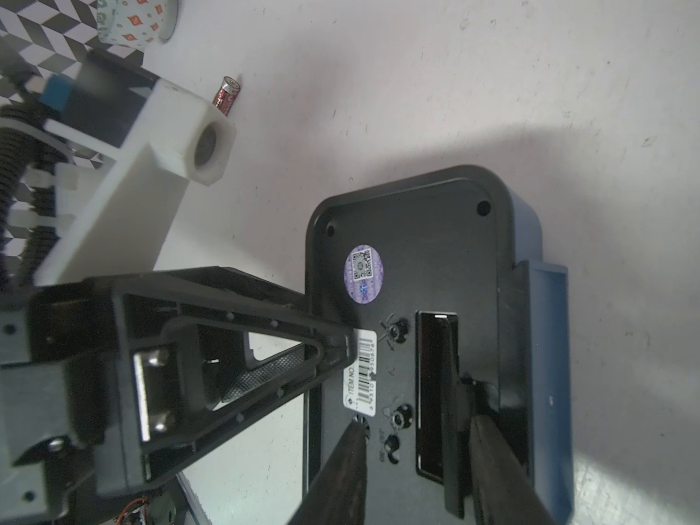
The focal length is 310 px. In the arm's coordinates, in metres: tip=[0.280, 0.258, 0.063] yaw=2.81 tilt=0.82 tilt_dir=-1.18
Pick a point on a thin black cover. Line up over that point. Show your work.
Thin black cover: pixel (453, 431)
Going straight down, the gripper lands at: (413, 416)
Offset right in the picture ~ 0.019 m
Offset up in the picture ~ 0.001 m
Picture right, in the arm's axes = (cos(yaw), sin(yaw)) = (cos(2.81), sin(2.81)) = (-0.946, 0.326)
Picture up, in the arm's axes = (-sin(yaw), cos(yaw)) = (-0.326, -0.946)
Move = offset right * picture right + offset up * picture up = 0.019 * (-0.946, 0.326) + 0.001 * (-0.326, -0.946) = (-0.018, 0.005) m
Target = tip + move = (0.280, 0.258) + (-0.018, 0.005) = (0.262, 0.263) m
Length of the move = sqrt((-0.018)**2 + 0.005**2) = 0.019 m
Lined up before the move (within 0.02 m)? 0.019 < 0.02, so yes
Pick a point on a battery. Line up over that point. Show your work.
Battery: pixel (226, 95)
Going straight down, the gripper lands at: (413, 416)
Offset right in the picture ~ -0.208 m
Offset up in the picture ~ 0.201 m
Picture right, in the arm's axes = (cos(yaw), sin(yaw)) = (cos(2.81), sin(2.81)) = (-0.946, 0.326)
Picture up, in the arm's axes = (-sin(yaw), cos(yaw)) = (-0.326, -0.946)
Move = offset right * picture right + offset up * picture up = -0.208 * (-0.946, 0.326) + 0.201 * (-0.326, -0.946) = (0.131, -0.258) m
Target = tip + move = (0.280, 0.258) + (0.131, -0.258) = (0.411, 0.000) m
Length of the move = sqrt(0.131**2 + (-0.258)**2) = 0.289 m
Lined up before the move (within 0.02 m)? 0.289 >= 0.02, so no
